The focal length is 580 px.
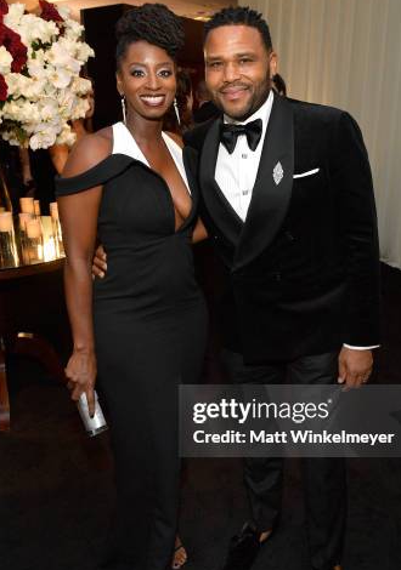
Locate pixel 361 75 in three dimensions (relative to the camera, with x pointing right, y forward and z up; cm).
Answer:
(179, 647, 233)

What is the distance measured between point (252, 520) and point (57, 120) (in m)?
1.97

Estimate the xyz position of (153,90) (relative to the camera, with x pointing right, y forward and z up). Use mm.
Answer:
(-131, 1660, 548)

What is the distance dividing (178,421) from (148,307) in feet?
1.27

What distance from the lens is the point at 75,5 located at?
1060 cm

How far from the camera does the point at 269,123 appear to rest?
68.5 inches

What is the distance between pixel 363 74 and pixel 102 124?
3547 millimetres

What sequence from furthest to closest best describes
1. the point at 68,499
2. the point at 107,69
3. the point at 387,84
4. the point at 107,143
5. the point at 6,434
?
the point at 107,69 → the point at 387,84 → the point at 6,434 → the point at 68,499 → the point at 107,143

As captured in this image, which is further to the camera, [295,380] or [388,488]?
[388,488]

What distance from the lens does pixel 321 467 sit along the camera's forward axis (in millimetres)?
1830

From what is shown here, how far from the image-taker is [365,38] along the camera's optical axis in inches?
250

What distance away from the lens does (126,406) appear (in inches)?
71.1

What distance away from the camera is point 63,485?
268 centimetres

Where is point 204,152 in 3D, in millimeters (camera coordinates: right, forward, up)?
(14, 1845, 418)

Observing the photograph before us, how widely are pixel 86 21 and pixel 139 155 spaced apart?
291 inches

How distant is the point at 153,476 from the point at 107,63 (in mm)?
7331

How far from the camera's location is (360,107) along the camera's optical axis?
6547mm

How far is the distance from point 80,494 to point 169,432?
3.31ft

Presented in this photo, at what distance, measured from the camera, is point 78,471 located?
2.79 meters

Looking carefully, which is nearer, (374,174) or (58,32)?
(58,32)

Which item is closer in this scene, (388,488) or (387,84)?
(388,488)

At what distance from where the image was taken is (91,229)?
65.0 inches

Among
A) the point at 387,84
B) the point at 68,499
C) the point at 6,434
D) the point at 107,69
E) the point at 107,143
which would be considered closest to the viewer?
the point at 107,143
